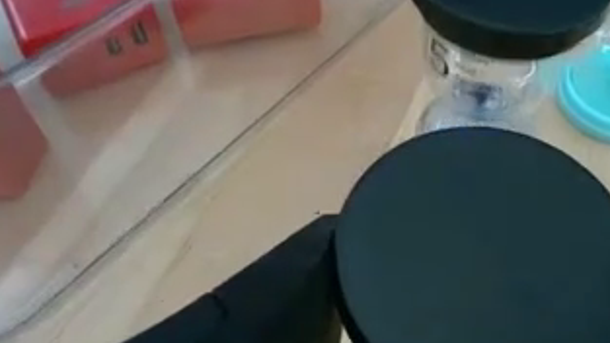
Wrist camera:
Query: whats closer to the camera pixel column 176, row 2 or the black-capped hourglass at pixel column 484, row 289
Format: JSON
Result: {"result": "black-capped hourglass at pixel column 484, row 289"}
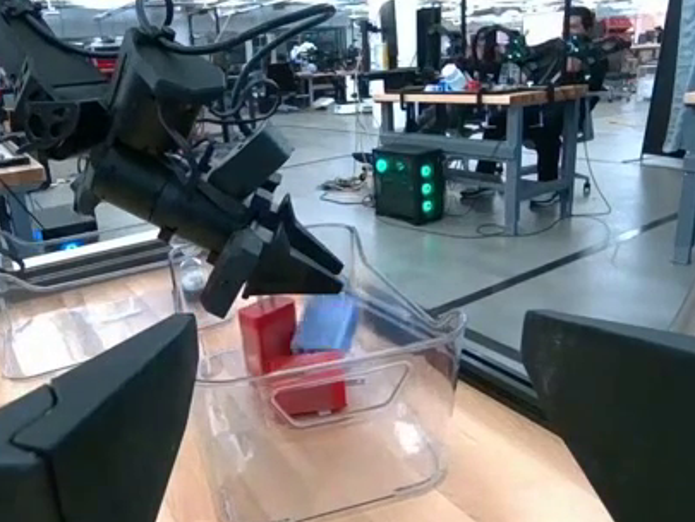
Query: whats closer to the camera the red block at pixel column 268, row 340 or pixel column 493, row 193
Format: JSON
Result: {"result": "red block at pixel column 268, row 340"}
